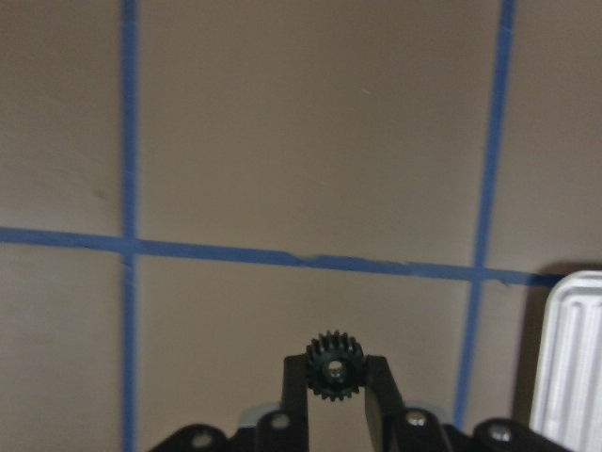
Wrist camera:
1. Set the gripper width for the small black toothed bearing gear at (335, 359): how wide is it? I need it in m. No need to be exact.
0.02 m
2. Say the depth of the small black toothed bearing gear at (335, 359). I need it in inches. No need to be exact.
6 in
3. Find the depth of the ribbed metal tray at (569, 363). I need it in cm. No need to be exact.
33 cm
